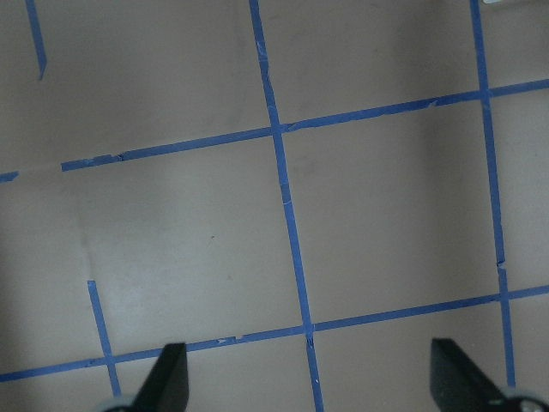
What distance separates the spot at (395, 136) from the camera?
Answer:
45.5 cm
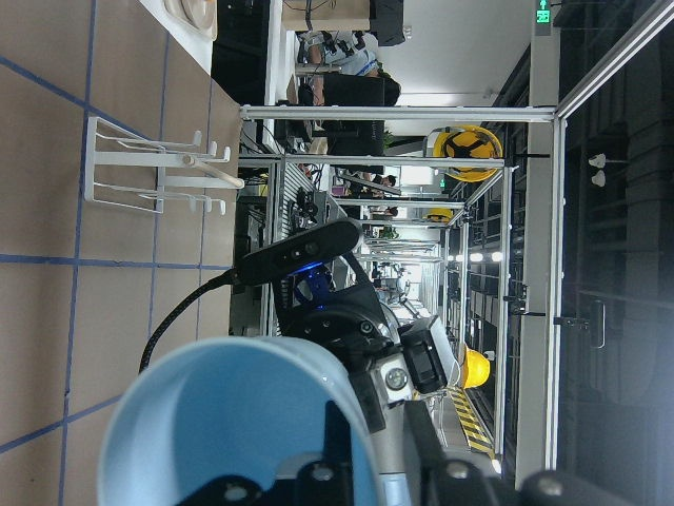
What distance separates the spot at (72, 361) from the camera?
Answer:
74.5 cm
